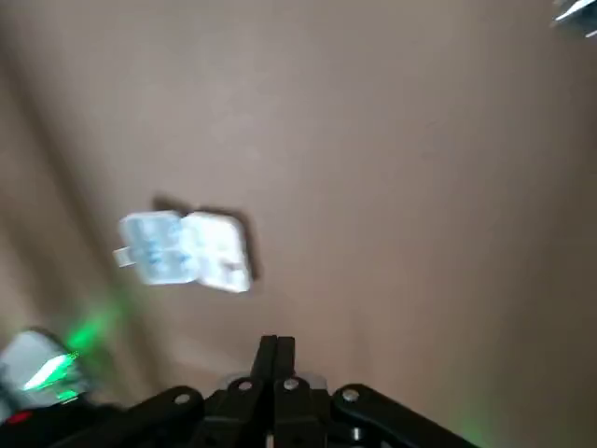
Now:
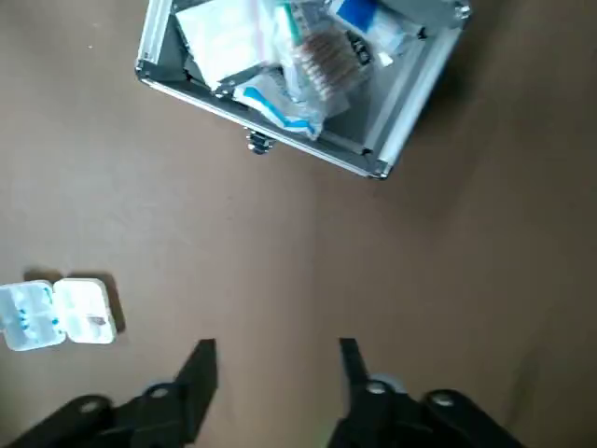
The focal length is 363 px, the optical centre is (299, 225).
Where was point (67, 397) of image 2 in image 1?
[199, 330]
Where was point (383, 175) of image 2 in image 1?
out of view
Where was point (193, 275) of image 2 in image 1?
[357, 229]
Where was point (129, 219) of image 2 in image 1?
[275, 143]
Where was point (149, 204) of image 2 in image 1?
[306, 123]
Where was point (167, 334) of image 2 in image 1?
[311, 293]
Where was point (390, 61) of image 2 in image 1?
out of view
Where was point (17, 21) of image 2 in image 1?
out of view
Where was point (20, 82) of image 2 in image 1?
out of view
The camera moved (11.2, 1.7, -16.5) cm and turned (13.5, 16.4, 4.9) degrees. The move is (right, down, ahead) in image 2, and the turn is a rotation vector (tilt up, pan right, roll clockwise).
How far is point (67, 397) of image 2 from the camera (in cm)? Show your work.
Match in image 1: (199, 330)
Lens distortion: small
Corrected for the turn = (199, 330) rotated by (-13.5, -16.4, -4.9) degrees = (70, 472)
Shift in y = 472 − 397 = 75 px
Pixels from centre = 472 − 225 = 247 px
Depth = (focal length × move down − pixels from centre × move ahead) / shift = (363 × 1.7 − 247 × (-16.5)) / 75 = (617.1 − (-4075.5)) / 75 = 4692.6 / 75 = 62.6 cm
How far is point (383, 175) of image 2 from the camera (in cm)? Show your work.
Match in image 1: out of view, so can't triangulate
Depth by eye ≈ 33.7 cm
